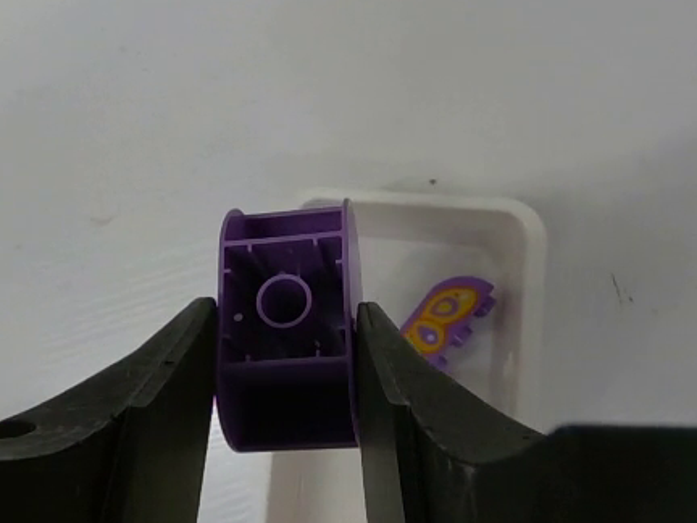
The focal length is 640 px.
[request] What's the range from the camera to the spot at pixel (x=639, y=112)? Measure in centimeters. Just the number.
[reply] 29.3
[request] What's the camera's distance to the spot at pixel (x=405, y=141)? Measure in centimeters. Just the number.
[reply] 30.3
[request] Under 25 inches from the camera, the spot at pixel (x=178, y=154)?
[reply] yes
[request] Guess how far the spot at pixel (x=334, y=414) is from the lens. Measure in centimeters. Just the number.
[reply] 14.3
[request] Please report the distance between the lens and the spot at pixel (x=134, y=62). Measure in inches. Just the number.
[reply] 12.7
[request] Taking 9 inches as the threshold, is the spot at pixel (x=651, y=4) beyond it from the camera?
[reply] yes
